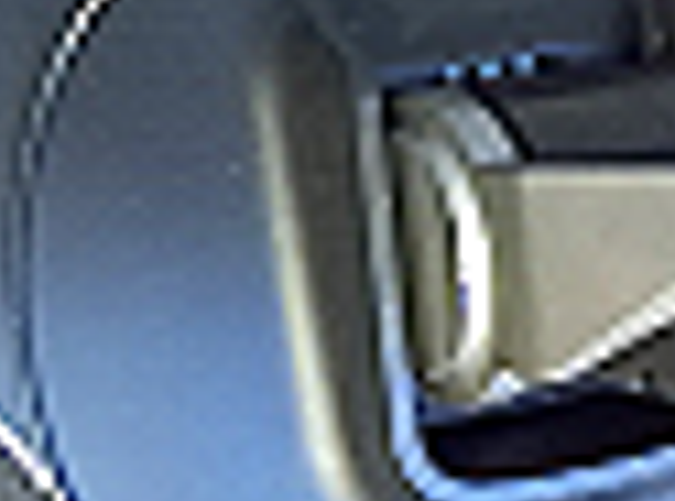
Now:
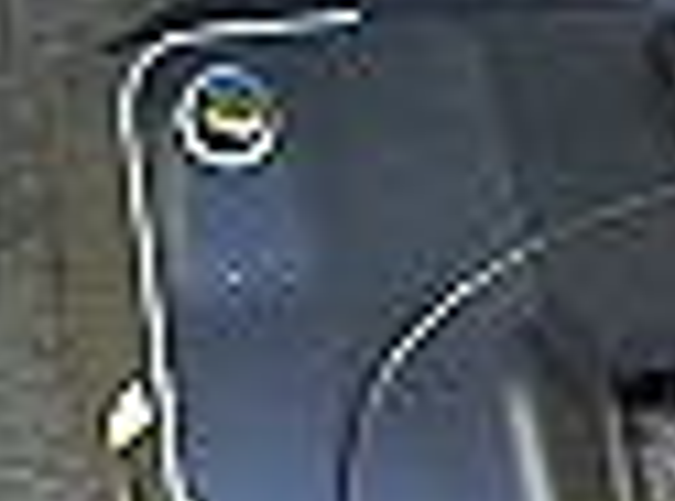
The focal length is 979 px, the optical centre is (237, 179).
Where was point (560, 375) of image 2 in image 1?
[309, 47]
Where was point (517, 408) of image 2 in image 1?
[258, 92]
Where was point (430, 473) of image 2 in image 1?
[152, 177]
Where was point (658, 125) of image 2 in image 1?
out of view
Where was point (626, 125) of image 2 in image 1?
out of view
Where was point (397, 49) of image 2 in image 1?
out of view
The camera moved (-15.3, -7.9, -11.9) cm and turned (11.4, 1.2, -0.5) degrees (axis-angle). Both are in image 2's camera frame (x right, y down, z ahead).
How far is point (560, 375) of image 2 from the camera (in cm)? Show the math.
Match in image 1: (309, 47)
Lens distortion: small
Corrected for the turn = (309, 47) rotated by (-11.4, -1.2, 0.5) degrees = (288, 243)
Shift in x = 288 − 560 = -272 px
Pixels from centre = 288 − 237 = 51 px
Depth = (focal length × move right − pixels from centre × move ahead) / shift = (979 × (-15.3) − 51 × (-11.9)) / (-272) = (-14978.7 − (-606.9)) / (-272) = -14371.8 / (-272) = 52.8 cm
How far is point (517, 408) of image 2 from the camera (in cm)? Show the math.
Match in image 1: (258, 92)
Lens distortion: small
Corrected for the turn = (258, 92) rotated by (-11.4, -1.2, 0.5) degrees = (237, 288)
Shift in x = 237 − 517 = -280 px
Pixels from centre = 237 − 237 = 0 px
Depth = (focal length × move right − pixels from centre × move ahead) / shift = (979 × (-15.3) − 0 × (-11.9)) / (-280) = (-14978.7 − 0) / (-280) = -14978.7 / (-280) = 53.5 cm
